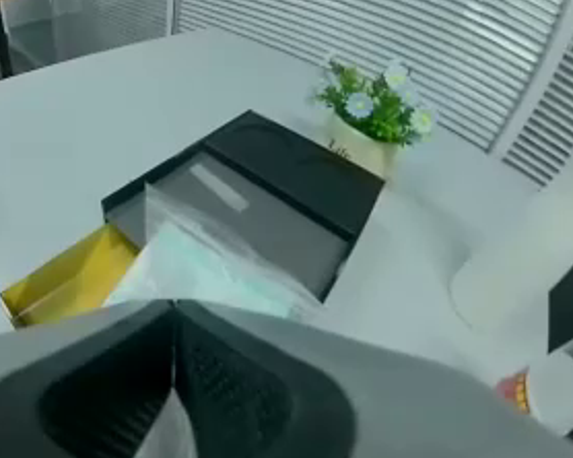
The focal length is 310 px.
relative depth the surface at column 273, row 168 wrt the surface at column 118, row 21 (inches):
-28.1
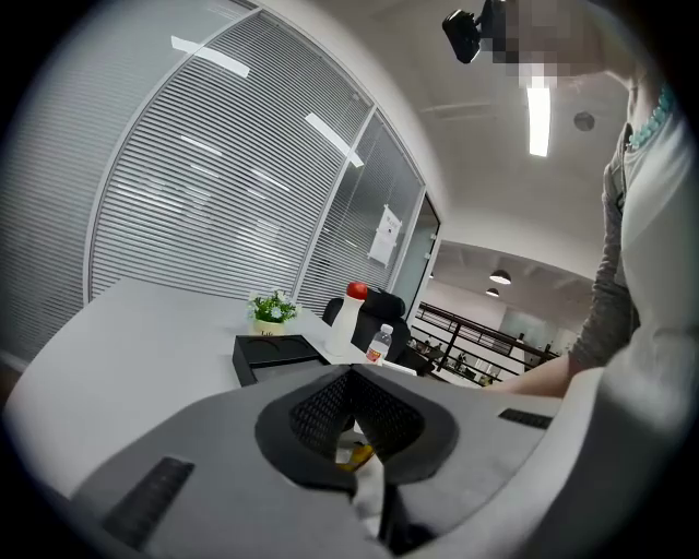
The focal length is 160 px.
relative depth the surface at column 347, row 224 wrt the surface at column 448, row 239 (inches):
-52.6
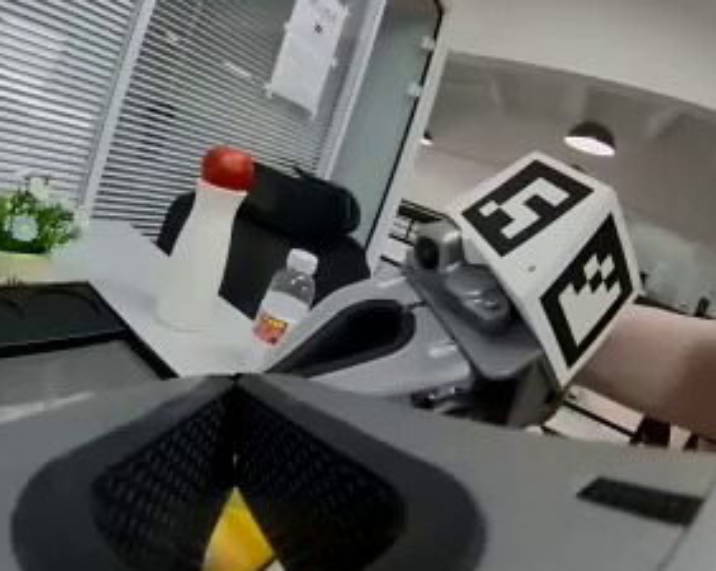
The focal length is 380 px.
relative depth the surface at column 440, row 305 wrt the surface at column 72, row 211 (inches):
-7.8
